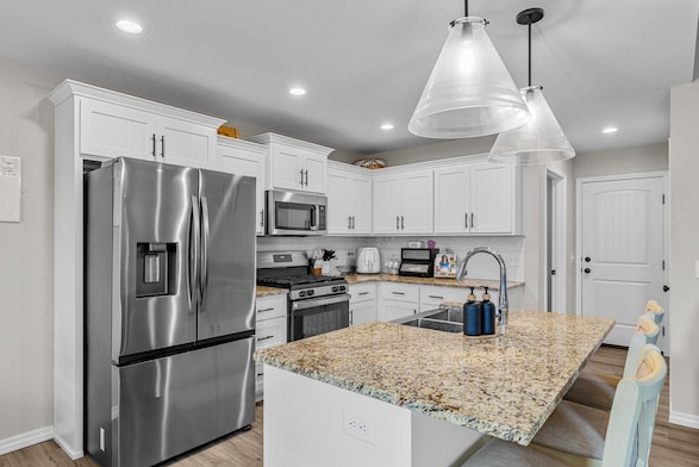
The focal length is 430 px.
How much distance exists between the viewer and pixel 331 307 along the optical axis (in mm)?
3871

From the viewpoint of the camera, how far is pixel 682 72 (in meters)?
2.86

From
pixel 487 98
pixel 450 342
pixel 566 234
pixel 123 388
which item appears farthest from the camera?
pixel 566 234

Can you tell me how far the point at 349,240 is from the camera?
5.25 m

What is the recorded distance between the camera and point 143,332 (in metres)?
2.38

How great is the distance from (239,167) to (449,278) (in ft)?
8.11

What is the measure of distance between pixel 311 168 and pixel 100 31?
2241mm

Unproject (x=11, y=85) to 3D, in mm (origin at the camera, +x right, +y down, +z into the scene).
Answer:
(-2099, -920, 2610)

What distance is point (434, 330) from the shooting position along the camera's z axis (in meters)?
2.04

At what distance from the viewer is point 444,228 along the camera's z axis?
459 centimetres

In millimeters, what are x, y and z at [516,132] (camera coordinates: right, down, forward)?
(764, -462, 1996)

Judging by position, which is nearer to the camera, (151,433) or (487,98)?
(487,98)

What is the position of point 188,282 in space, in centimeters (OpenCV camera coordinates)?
(-97, 30, 256)

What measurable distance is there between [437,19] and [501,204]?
2.43 meters

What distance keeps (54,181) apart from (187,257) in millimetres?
1098

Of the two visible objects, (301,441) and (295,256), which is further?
(295,256)

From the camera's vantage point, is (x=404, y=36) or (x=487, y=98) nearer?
(x=487, y=98)

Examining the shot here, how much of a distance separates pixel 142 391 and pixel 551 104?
358 cm

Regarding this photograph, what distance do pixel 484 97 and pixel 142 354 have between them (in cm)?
220

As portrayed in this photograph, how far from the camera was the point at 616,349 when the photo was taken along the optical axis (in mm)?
5124

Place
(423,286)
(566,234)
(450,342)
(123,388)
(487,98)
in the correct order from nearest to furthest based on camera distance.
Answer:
(487,98) → (450,342) → (123,388) → (423,286) → (566,234)

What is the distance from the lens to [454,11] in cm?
210

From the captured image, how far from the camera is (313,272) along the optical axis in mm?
4574
